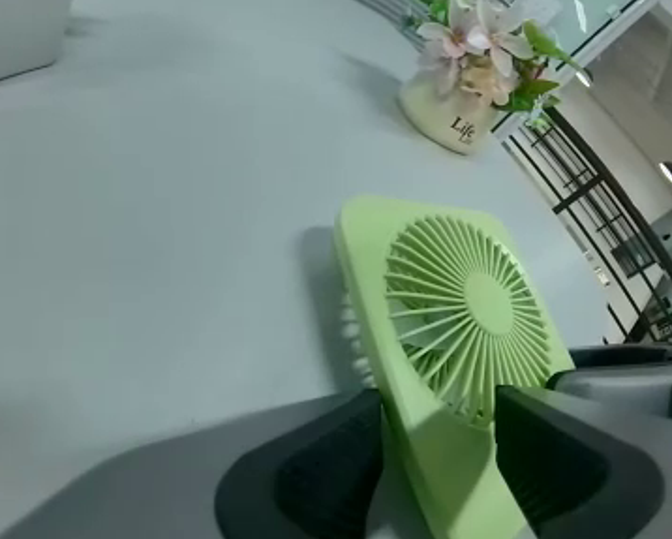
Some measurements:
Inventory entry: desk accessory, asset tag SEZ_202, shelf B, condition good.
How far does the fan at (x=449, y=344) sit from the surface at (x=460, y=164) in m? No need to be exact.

around 0.29 metres

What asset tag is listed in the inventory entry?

SEZ_202

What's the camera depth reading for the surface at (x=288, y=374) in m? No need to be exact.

around 0.11 metres

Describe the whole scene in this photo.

A gripper with dark fingers is holding a light green handheld fan over a pale tabletop. Behind it stands a small cream pot with pink and white flowers and green leaves. A black metal railing and an indoor space are visible in the upper right.

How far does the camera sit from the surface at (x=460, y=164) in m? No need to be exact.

around 0.31 metres

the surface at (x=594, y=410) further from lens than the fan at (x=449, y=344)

nope

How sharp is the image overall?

Slightly soft and grainy

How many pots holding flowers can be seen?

There is one pot holding flowers.

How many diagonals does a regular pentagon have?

A regular pentagon has five diagonals.

